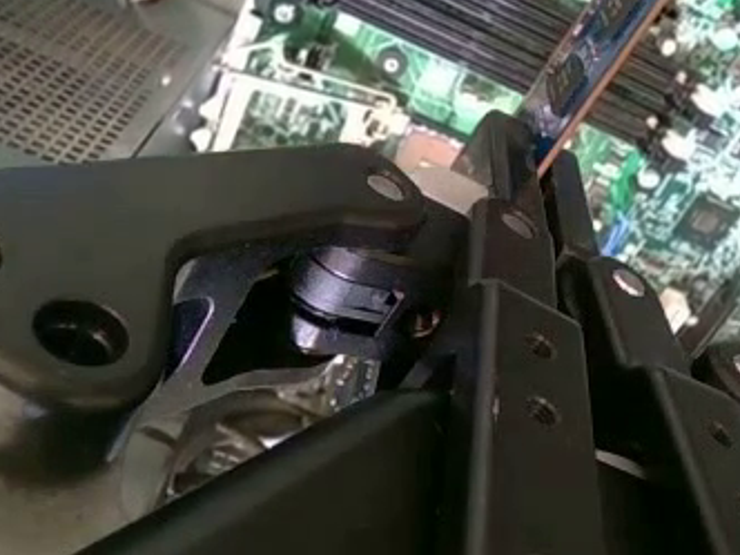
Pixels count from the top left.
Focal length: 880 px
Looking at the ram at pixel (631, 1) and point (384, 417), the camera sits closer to point (384, 417).
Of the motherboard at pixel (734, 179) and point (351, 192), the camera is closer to point (351, 192).
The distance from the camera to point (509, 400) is 81 mm.
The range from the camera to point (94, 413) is 69 mm.
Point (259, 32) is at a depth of 329 mm.
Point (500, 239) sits 118 mm from the camera.
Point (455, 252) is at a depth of 117 mm.
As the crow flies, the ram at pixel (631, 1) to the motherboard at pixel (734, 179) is 233 mm.
